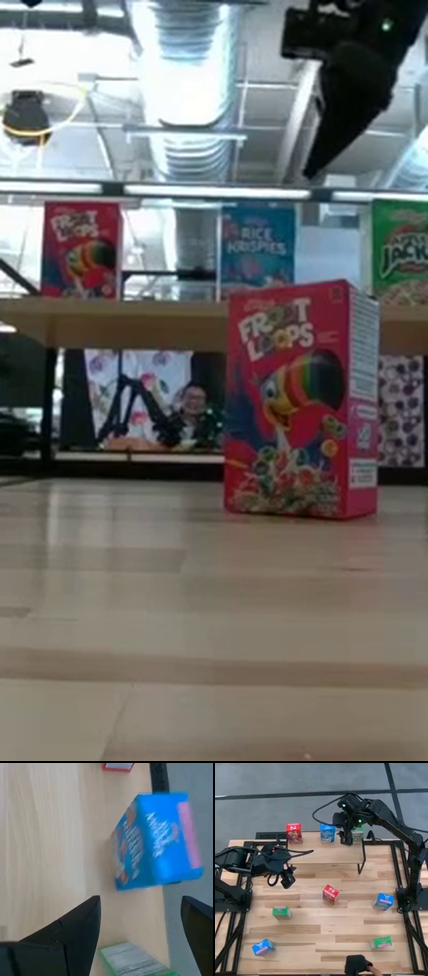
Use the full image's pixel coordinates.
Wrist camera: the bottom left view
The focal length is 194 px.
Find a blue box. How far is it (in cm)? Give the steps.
Location: (154, 840)
Endpoints: (148, 794), (160, 885)
Size in the image = sqrt((160 - 148)^2 + (885 - 794)^2) = 92 px
Real size: about 7.2 cm
Distance from the camera = focal length * real size / size in the image = 194 * 7.2 / 92 = 15.2 cm
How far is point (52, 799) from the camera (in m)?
0.248
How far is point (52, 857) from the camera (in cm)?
23.8
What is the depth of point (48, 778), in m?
0.249
